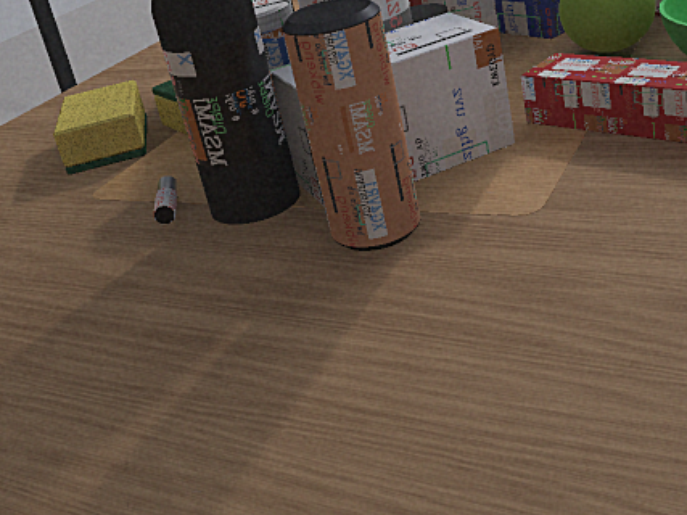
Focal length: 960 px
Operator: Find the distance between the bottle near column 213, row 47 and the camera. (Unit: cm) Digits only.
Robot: 55.0
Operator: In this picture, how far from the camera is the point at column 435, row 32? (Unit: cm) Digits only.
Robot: 60.5
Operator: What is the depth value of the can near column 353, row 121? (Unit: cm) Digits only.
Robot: 49.8
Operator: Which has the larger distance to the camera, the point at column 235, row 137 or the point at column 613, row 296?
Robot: point at column 235, row 137
